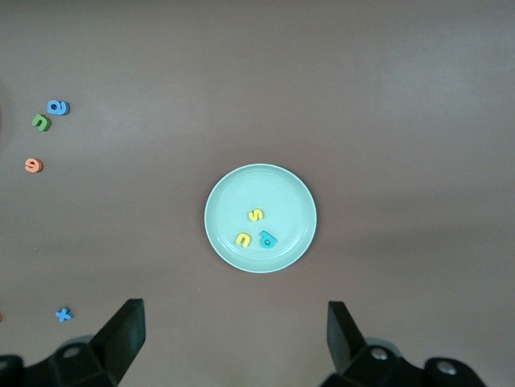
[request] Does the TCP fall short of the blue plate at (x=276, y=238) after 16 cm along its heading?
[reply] Yes
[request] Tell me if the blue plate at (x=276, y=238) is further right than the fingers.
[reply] Yes
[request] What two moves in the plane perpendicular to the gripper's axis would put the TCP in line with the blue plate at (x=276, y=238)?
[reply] 4.6 cm to the right, 6.8 cm down
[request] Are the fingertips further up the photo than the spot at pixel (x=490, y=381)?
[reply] Yes
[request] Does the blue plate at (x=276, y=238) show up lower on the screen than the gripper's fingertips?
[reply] No
